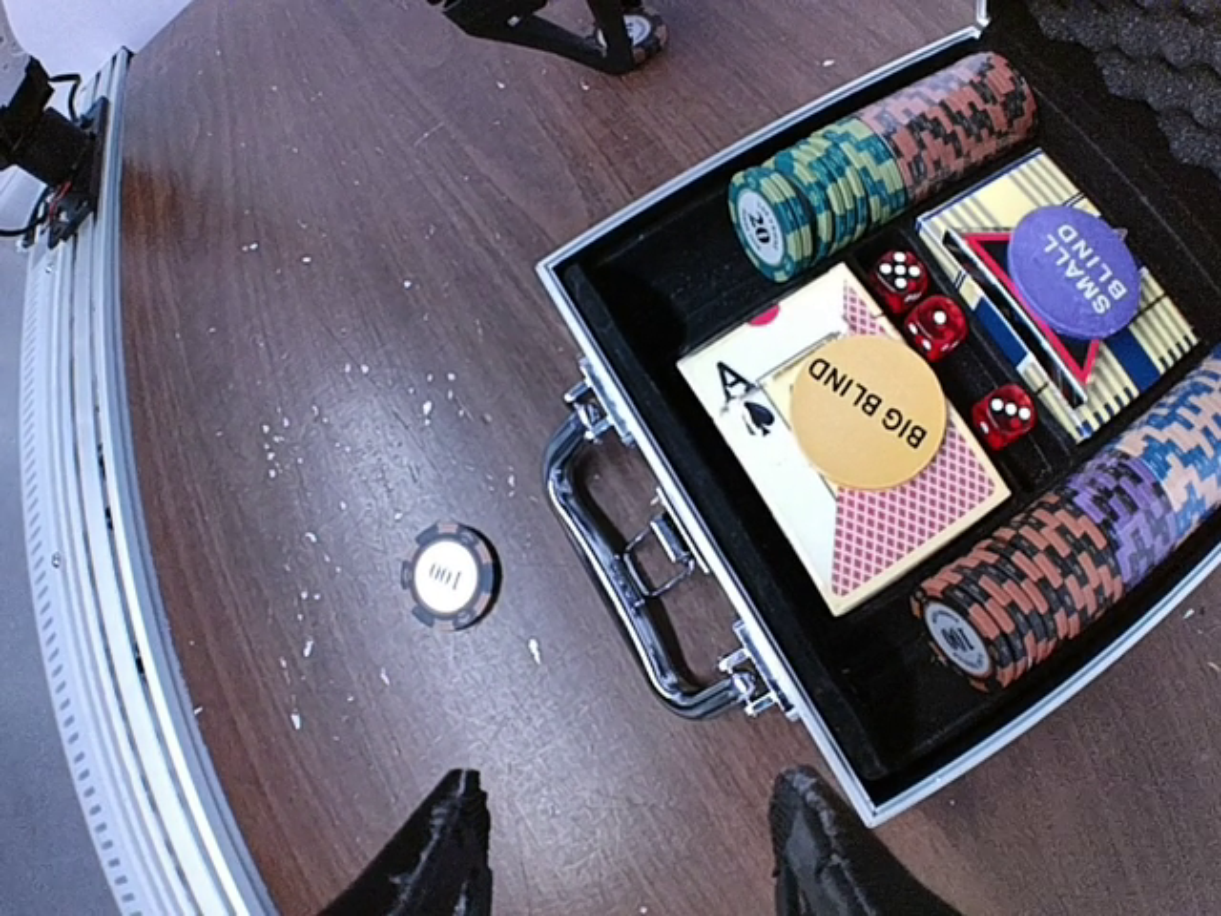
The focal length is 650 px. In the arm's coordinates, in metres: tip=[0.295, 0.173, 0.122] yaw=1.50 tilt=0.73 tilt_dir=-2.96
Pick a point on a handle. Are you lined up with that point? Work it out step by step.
Handle: at (620, 581)
Going straight down, the gripper lands at: (702, 722)
Error right in the picture ≈ -0.026 m
Error up in the picture ≈ 0.046 m
Picture right, in the arm's axes = (cos(yaw), sin(yaw)) = (cos(1.50), sin(1.50)) = (0.071, 0.997)
Picture up, in the arm's axes = (-sin(yaw), cos(yaw)) = (-0.997, 0.071)
Move = error right · picture right + error up · picture up = -0.026 · (0.071, 0.997) + 0.046 · (-0.997, 0.071) = (-0.048, -0.023) m
New position = tip + move = (0.295, 0.173) + (-0.048, -0.023) = (0.247, 0.150) m
Length of the move = √((-0.048)² + (-0.023)²) = 0.053 m
Lined up (within 0.02 m)? 0.053 ≥ 0.02, so no
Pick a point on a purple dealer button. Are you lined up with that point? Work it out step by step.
Purple dealer button: at (1075, 271)
Going straight down, the gripper lands at: (702, 722)
Error right in the picture ≈ 0.128 m
Error up in the picture ≈ 0.122 m
Picture right, in the arm's axes = (cos(yaw), sin(yaw)) = (cos(1.50), sin(1.50)) = (0.071, 0.997)
Picture up, in the arm's axes = (-sin(yaw), cos(yaw)) = (-0.997, 0.071)
Move = error right · picture right + error up · picture up = 0.128 · (0.071, 0.997) + 0.122 · (-0.997, 0.071) = (-0.113, 0.136) m
New position = tip + move = (0.295, 0.173) + (-0.113, 0.136) = (0.182, 0.309) m
Length of the move = √((-0.113)² + 0.136²) = 0.177 m
Lined up (within 0.02 m)? 0.177 ≥ 0.02, so no
